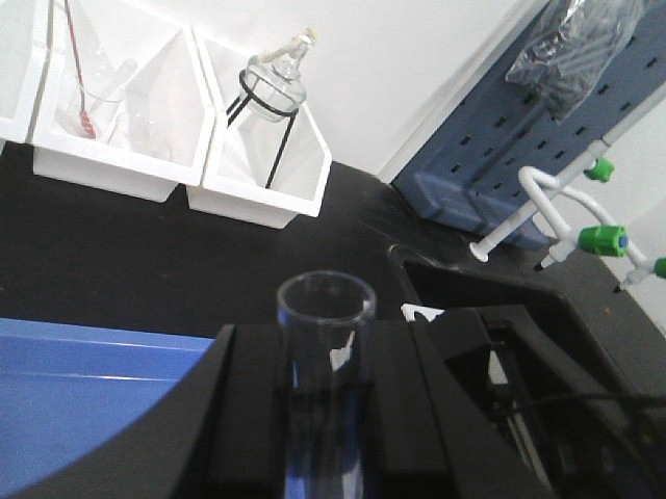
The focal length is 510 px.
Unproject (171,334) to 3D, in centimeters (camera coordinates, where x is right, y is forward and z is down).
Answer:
(-13.3, 46.0, 9.4)

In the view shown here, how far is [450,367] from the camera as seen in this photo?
269 mm

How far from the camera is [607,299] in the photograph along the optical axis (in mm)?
1238

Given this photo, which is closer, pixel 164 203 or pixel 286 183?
pixel 164 203

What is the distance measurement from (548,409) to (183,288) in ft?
1.16

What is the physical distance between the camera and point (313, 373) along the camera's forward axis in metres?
0.10

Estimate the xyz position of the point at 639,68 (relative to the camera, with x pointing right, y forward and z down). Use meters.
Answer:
(0.558, 0.909, -0.284)

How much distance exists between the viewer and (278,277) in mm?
600

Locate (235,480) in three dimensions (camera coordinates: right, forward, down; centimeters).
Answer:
(-1.2, 7.2, 3.5)

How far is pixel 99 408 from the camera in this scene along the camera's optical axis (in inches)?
14.89

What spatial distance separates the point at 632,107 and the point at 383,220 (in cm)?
55.3

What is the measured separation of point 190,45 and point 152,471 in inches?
24.18

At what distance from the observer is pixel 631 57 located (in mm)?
883

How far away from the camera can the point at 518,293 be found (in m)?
1.00

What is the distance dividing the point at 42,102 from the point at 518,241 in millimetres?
925

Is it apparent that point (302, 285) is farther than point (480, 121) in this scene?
No

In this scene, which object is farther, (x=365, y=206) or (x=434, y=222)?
(x=434, y=222)

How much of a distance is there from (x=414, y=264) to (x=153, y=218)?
0.43 metres

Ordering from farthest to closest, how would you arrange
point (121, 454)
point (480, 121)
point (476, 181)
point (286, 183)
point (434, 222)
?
1. point (476, 181)
2. point (434, 222)
3. point (480, 121)
4. point (286, 183)
5. point (121, 454)

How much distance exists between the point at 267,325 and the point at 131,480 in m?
0.04

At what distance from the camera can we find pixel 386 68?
0.78 metres

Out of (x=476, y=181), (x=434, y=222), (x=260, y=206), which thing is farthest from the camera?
(x=476, y=181)

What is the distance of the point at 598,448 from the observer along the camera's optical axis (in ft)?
0.75
